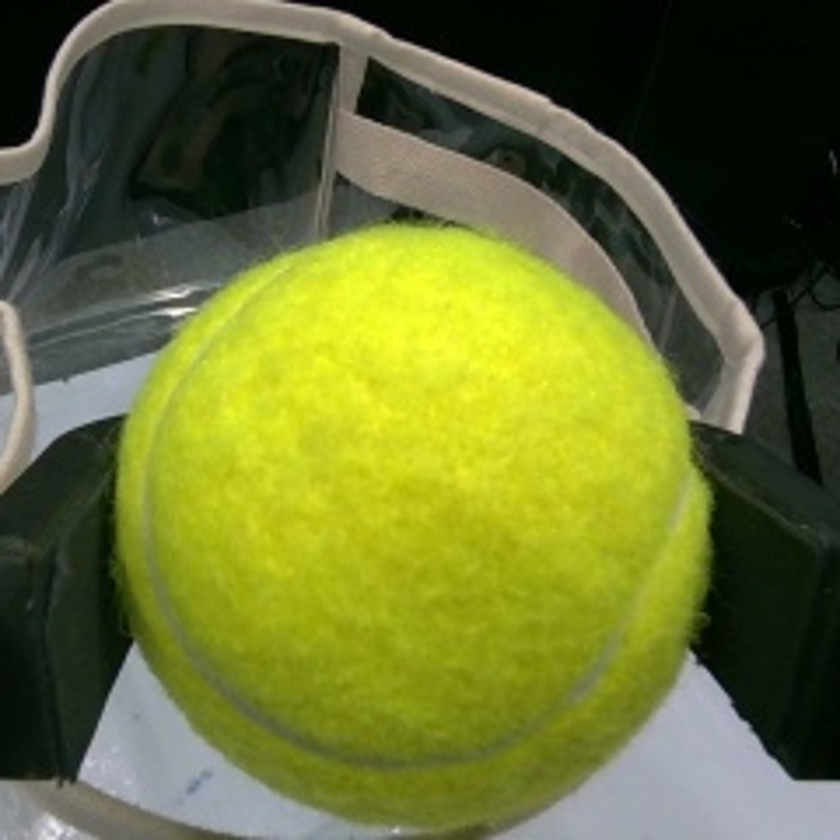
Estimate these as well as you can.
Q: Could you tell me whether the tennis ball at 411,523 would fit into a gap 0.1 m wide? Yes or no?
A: Yes
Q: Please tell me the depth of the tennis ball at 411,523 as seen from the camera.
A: Roughly 2.6 in
